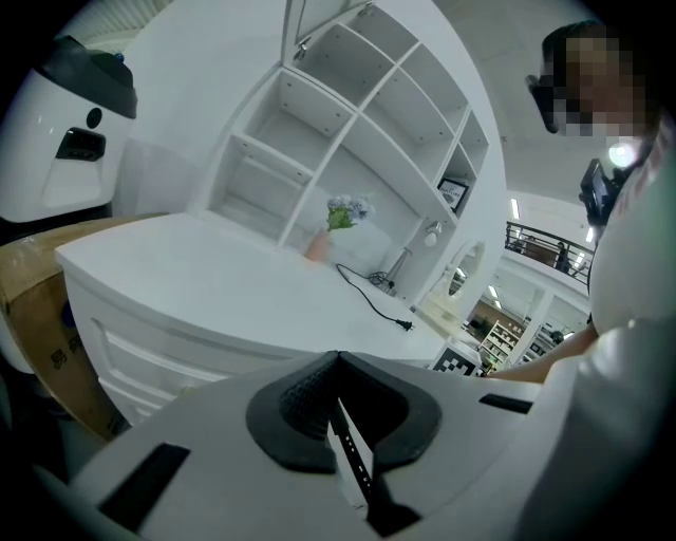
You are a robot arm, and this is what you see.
nearer of the spot at pixel <452, 227> and the spot at pixel <449, 323> ... The spot at pixel <452, 227>
the spot at pixel <480, 291> depth from viewpoint ... 64.9 inches
camera range to the spot at pixel <304, 162> ... 22.5 inches
camera range to the spot at pixel <204, 292> ... 6.2 inches
additional distance the spot at pixel <475, 272> beyond the spot at pixel <393, 241> ... 17.7 inches
Euclidean the spot at pixel <204, 292>–the spot at pixel <480, 291> ... 98.8 inches
